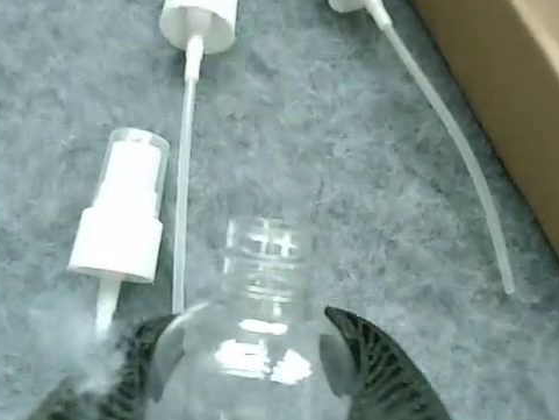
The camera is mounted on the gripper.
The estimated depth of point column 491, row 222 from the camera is 6.4 inches.
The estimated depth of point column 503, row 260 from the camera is 6.3 inches.
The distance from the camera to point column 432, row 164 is 6.6 inches.
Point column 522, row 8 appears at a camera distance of 5.4 inches.
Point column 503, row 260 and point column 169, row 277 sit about 3.9 inches from each other.
